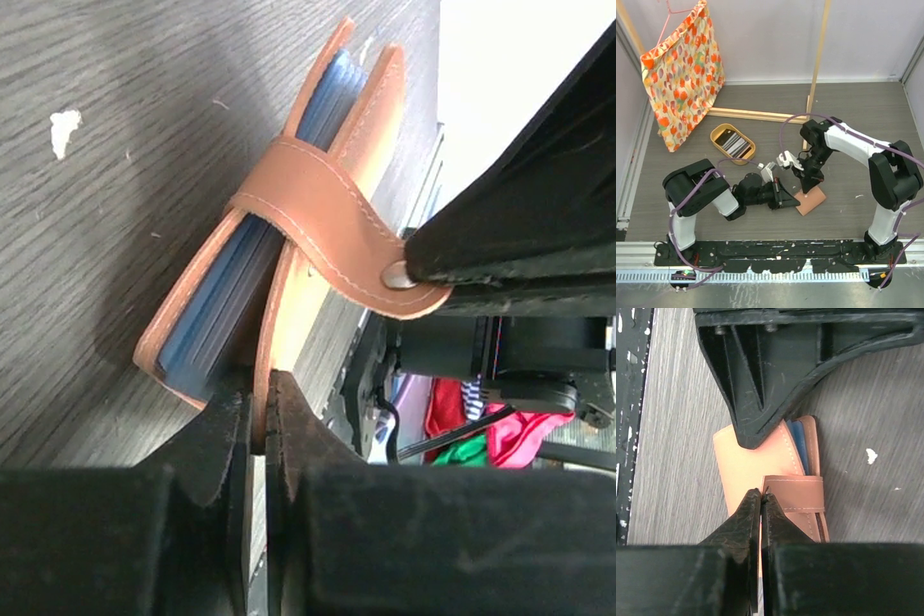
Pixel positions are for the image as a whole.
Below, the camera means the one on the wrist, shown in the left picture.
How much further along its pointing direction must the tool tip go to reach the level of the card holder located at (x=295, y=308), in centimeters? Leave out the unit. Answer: 1.2
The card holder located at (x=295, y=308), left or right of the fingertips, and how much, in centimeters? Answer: right by 1.0
